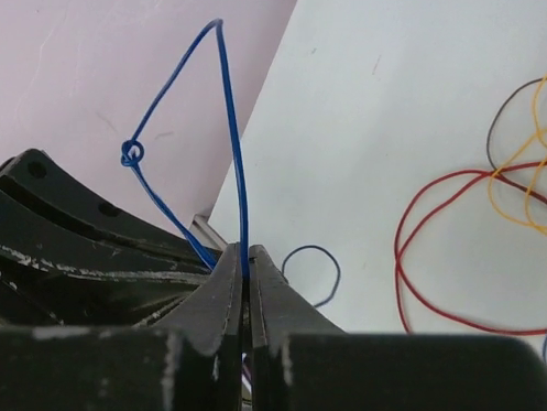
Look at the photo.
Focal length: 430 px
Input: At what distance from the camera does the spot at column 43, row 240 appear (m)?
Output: Approx. 0.156 m
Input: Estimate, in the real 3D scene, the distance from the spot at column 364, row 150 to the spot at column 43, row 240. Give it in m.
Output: Approx. 0.412 m
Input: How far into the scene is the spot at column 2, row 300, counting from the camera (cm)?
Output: Approx. 15.3 cm
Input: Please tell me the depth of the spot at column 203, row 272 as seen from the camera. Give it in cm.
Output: Approx. 16.8 cm
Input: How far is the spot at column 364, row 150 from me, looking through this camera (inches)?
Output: Approx. 20.2 in
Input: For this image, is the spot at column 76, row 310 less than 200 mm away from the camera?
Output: Yes
